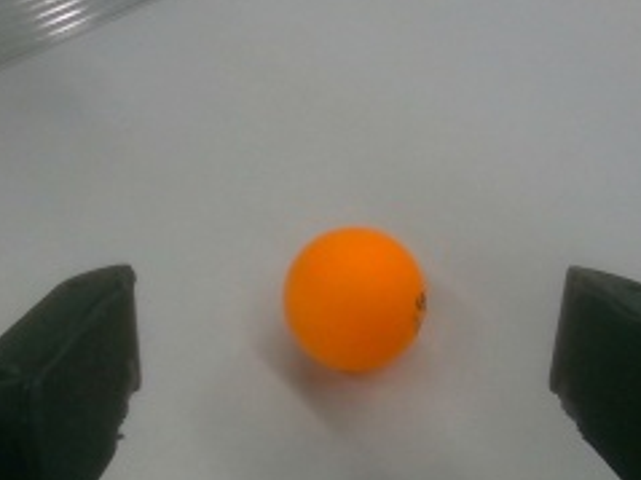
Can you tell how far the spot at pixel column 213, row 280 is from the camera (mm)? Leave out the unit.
198
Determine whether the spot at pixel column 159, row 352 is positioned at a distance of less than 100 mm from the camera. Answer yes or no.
No.
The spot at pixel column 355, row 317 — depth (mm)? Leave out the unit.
153
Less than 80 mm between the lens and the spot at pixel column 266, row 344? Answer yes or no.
No.
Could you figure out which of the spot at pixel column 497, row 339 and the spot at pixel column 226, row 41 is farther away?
spot at pixel column 226, row 41
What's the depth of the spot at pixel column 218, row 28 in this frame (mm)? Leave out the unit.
295
